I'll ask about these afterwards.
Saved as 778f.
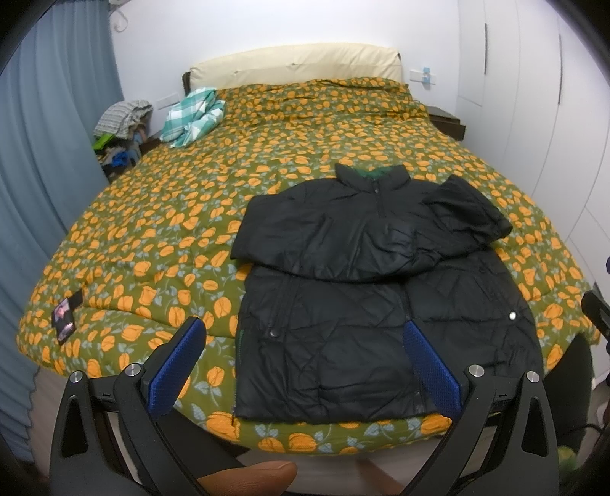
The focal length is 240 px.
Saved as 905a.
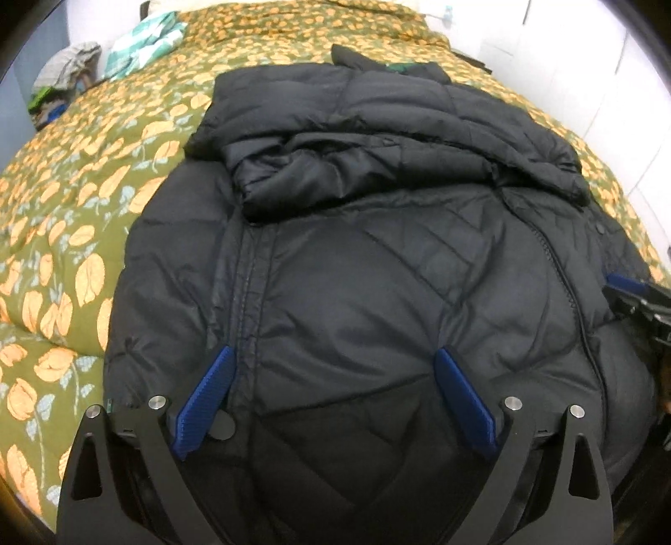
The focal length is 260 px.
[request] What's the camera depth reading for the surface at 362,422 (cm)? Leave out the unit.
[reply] 8.7
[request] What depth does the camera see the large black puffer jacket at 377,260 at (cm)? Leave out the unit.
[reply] 11.5
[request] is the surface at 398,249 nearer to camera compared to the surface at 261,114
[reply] Yes
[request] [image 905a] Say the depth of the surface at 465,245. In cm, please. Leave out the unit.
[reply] 12.0
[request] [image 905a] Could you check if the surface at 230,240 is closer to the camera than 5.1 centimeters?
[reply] No
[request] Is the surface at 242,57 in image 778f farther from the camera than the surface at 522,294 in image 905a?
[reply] Yes
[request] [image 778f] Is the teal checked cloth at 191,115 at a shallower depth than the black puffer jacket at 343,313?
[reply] No
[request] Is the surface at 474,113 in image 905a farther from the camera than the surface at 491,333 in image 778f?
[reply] No
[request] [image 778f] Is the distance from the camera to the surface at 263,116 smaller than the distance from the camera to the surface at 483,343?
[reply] No
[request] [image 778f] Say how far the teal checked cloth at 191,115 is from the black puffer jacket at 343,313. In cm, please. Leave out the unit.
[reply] 151.7
